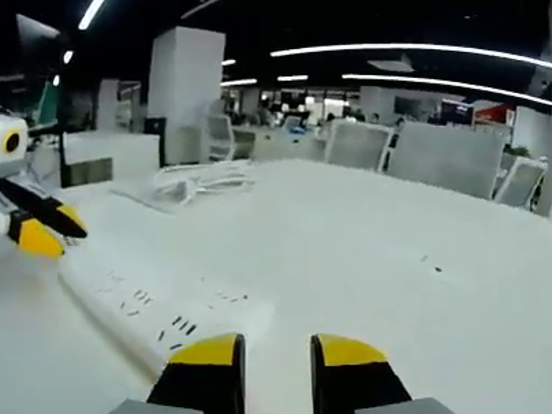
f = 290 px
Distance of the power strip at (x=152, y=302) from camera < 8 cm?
No.
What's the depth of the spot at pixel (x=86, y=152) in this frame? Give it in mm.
About 1747 mm.
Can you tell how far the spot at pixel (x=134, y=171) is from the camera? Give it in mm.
About 2006 mm.
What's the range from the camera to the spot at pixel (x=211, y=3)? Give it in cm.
About 332.6 cm.
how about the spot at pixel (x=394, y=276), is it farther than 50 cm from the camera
No.
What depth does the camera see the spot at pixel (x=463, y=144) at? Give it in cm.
About 84.0 cm.
